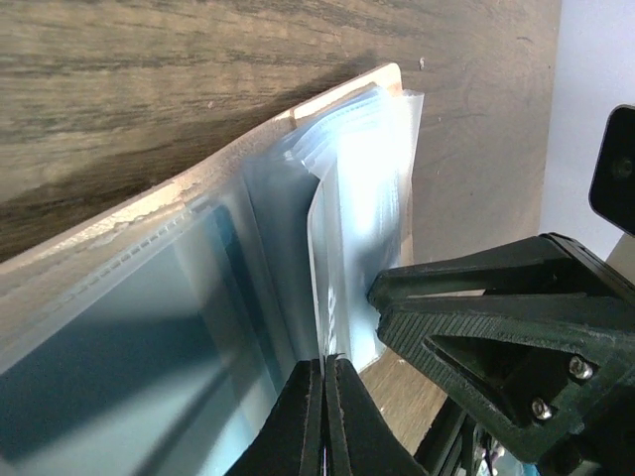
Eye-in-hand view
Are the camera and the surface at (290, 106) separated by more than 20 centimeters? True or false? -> false
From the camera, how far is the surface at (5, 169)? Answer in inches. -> 2.4 inches
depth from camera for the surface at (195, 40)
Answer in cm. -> 8.4 centimeters
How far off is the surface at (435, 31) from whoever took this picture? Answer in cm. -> 18.5 centimeters
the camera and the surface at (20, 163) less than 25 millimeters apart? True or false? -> false
